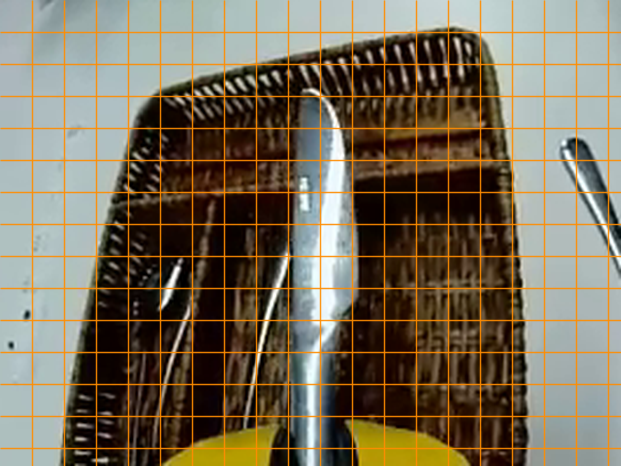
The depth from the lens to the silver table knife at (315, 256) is 13.0 centimetres.
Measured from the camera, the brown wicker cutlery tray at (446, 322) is 25.3 centimetres away.
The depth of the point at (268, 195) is 28.3 centimetres.
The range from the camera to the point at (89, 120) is 46.7 centimetres.
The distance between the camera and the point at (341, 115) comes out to 33.4 centimetres.
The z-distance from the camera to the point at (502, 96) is 30.0 centimetres.
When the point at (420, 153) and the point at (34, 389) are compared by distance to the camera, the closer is the point at (420, 153).
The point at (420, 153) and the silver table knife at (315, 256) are 18.8 centimetres apart.
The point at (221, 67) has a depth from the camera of 41.8 centimetres.
